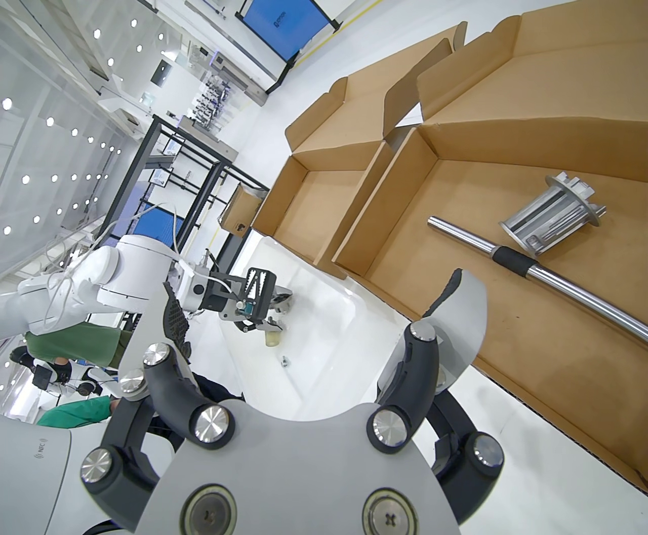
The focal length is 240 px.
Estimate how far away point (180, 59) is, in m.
4.211
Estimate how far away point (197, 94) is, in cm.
437.4
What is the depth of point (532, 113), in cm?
19.8
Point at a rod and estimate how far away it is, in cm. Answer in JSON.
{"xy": [525, 266], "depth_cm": 20.3}
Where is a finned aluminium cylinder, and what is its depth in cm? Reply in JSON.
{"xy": [561, 211], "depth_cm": 17.2}
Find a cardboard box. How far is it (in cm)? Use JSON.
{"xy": [241, 208], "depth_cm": 142.3}
